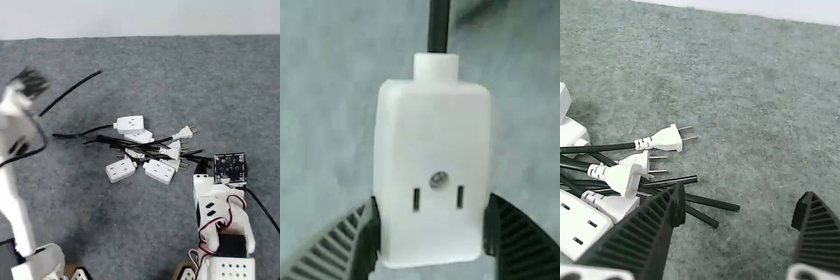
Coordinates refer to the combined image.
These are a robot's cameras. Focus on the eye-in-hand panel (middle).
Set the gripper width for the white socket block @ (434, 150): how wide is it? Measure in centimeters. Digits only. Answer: 3.5
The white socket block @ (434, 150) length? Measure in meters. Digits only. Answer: 0.061
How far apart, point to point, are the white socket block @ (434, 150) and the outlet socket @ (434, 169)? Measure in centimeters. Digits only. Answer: 0.6
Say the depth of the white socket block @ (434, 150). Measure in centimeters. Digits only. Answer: 11.7
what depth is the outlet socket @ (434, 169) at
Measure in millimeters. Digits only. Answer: 118
